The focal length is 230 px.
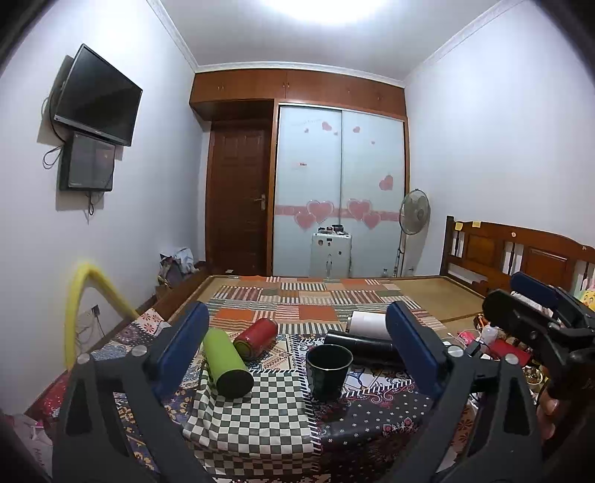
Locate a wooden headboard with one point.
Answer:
[521, 256]

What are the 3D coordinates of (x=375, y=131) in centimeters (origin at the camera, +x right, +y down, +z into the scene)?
(86.7, -121.9, 227.3)

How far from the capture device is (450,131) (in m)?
1.514

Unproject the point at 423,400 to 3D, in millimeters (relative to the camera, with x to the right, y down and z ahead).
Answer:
(218, 280, 279)

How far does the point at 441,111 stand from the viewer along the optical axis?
157.0 centimetres

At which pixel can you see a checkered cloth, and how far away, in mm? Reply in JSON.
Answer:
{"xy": [257, 415], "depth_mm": 271}

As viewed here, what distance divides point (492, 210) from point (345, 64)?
2120mm

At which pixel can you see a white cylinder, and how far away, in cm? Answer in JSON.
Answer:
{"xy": [367, 323], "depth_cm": 46.2}

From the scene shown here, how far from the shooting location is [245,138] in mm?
2784

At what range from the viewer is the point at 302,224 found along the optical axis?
239.2 centimetres

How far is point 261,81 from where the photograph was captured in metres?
2.086

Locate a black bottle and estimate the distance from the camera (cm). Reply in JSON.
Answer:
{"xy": [362, 343], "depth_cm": 40.4}

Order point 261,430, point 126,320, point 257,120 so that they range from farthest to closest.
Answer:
point 257,120
point 126,320
point 261,430

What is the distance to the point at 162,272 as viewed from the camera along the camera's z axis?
5.905 feet

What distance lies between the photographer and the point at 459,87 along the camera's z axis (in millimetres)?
1226

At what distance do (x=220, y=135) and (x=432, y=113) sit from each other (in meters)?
2.610

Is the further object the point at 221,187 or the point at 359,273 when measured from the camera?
the point at 221,187

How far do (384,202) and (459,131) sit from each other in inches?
46.06

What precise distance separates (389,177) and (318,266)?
1.296m

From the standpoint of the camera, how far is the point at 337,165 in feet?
7.611

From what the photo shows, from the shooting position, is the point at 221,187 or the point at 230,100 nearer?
the point at 230,100

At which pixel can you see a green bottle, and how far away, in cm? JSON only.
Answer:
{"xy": [227, 362], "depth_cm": 32.3}

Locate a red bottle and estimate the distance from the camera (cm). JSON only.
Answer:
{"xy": [257, 338], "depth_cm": 43.6}
